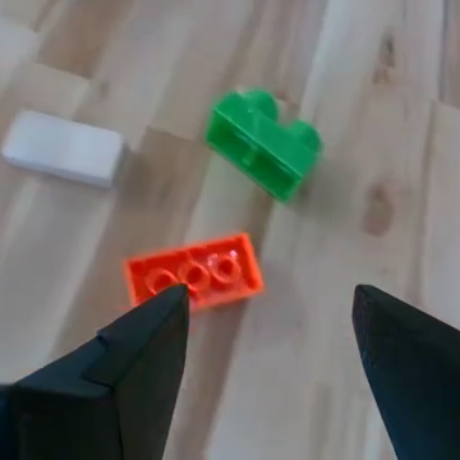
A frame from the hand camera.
For someone standing across from the camera and looking straight back at it, is the red block at (193, 272) to the left or right of the green block at (263, 138)?
Right
Scanning the image column by column from right to left, which do you reach first, the red block at (193, 272) or the green block at (263, 138)?
The green block
Looking from the bottom of the picture upward, is the red block at (193, 272) seen earlier than the green block at (263, 138)?
Yes
